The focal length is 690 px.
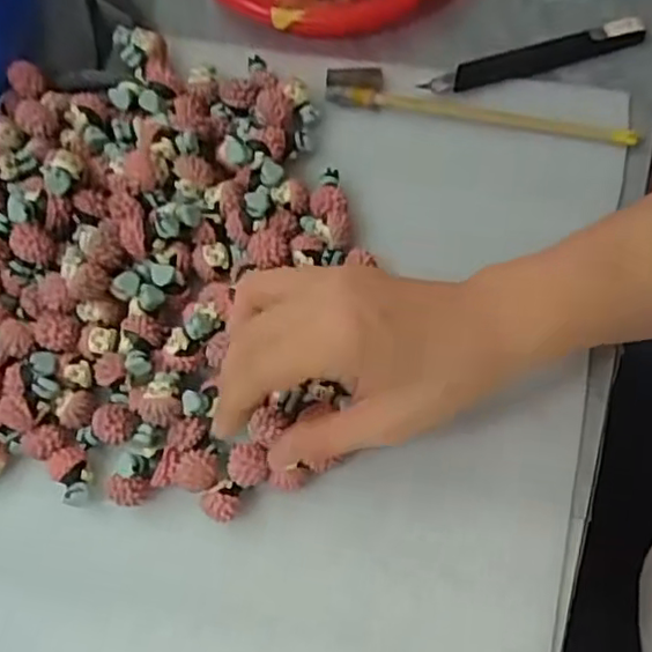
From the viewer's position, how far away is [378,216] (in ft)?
1.318

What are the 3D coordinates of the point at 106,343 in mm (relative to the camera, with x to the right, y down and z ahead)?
(-110, 13, 381)

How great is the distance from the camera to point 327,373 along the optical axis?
263mm

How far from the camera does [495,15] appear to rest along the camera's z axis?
1.486 ft

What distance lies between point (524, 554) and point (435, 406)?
9.8 centimetres

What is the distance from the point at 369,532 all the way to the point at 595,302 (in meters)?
0.151

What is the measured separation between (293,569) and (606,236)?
21.2 centimetres

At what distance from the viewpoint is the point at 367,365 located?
26.0 cm

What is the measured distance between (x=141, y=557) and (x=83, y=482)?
0.157 ft

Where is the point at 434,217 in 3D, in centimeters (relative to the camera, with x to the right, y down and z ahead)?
(6.5, -5.9, 40.1)

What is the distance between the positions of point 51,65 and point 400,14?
0.218m

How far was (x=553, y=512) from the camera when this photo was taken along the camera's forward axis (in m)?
0.311

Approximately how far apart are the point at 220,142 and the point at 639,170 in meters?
0.241

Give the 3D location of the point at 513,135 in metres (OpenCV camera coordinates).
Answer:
(0.113, -0.108, 0.411)

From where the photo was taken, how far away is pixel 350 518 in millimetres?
329

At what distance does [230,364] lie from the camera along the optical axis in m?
0.283

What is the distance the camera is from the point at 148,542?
0.343 metres

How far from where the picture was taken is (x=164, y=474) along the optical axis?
343 mm
